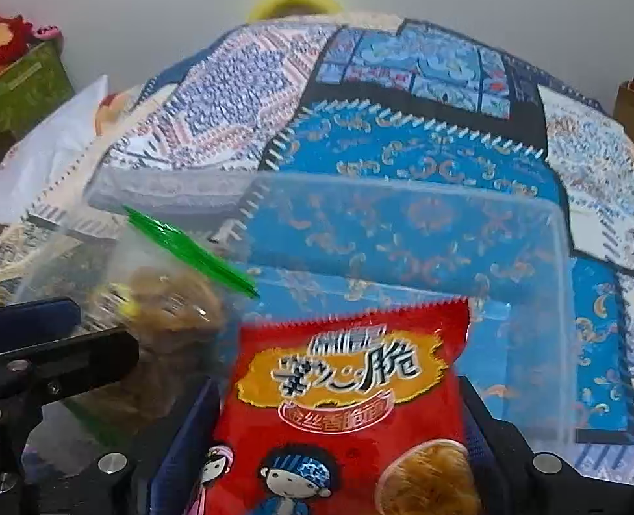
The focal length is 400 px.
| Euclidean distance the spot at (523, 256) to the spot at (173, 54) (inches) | 56 |
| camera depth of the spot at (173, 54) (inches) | 50 |
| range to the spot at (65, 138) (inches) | 28 |
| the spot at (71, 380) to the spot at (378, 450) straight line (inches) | 4 |
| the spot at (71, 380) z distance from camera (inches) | 4 |
